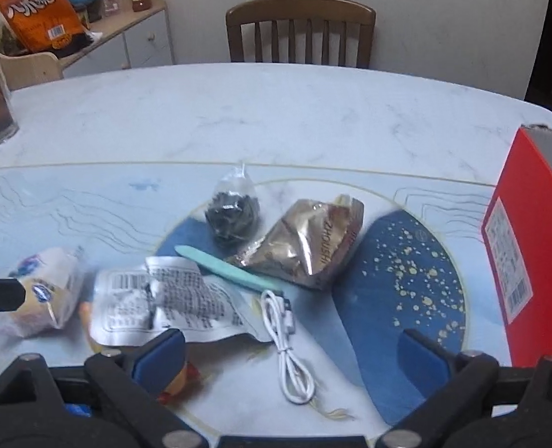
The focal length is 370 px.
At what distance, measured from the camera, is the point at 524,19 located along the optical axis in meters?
0.903

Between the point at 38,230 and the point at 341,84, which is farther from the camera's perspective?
the point at 341,84

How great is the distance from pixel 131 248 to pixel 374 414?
0.230 meters

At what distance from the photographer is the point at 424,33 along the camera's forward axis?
1035mm

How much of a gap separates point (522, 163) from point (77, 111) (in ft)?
1.958

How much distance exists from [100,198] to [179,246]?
0.430 feet

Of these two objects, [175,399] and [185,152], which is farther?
[185,152]

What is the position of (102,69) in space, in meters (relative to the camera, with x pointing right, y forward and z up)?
(-0.442, 0.817, 0.396)

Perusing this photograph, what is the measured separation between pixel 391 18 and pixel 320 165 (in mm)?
945

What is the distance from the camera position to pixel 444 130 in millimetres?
431

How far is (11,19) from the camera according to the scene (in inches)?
22.98

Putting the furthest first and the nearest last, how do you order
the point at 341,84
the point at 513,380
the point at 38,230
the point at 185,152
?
the point at 341,84, the point at 185,152, the point at 38,230, the point at 513,380

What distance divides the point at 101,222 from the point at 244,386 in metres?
0.212

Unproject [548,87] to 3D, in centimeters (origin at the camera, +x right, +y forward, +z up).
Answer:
(224.3, 234.6, 118.7)

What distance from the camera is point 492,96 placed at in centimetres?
52.6

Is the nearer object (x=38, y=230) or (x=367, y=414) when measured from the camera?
(x=367, y=414)

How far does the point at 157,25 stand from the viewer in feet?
3.476

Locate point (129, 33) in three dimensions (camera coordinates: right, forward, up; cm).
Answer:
(-42.3, 91.1, 54.9)

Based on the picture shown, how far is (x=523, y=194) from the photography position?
22.3 centimetres

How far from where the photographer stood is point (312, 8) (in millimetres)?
995

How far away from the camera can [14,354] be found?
0.223 m

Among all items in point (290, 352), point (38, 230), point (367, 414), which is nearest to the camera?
point (367, 414)

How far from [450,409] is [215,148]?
14.97 inches
